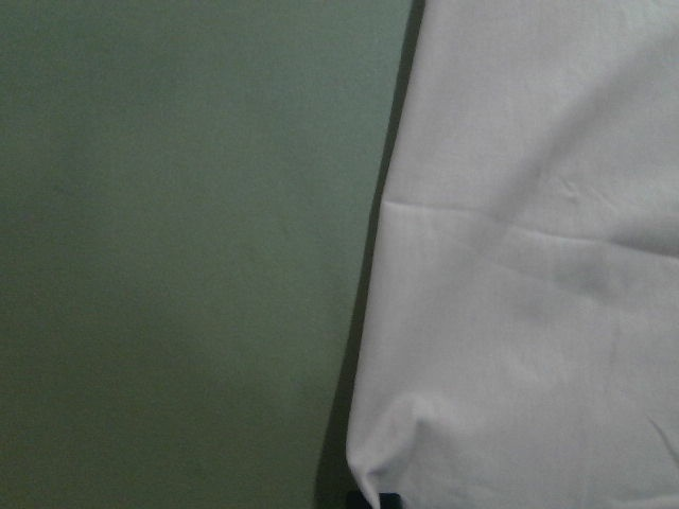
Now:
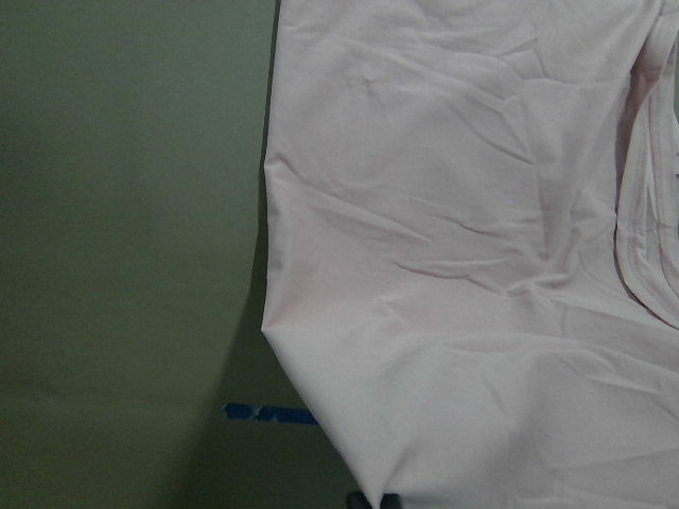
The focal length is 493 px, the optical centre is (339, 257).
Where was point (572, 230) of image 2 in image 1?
out of view
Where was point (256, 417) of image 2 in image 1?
out of view
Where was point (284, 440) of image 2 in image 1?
out of view
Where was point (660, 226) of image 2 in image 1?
out of view
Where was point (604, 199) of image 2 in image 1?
out of view
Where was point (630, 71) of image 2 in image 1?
out of view
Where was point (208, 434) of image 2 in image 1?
out of view
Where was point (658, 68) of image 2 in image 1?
out of view
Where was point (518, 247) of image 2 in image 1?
out of view
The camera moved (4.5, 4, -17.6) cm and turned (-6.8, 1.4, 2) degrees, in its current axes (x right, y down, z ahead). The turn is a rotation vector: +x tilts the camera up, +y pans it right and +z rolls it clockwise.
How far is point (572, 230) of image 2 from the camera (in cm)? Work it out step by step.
In image 1: out of view, so can't triangulate
Depth ≈ 38.7 cm
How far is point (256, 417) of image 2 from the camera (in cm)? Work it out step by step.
In image 1: out of view, so can't triangulate
Depth ≈ 33.6 cm
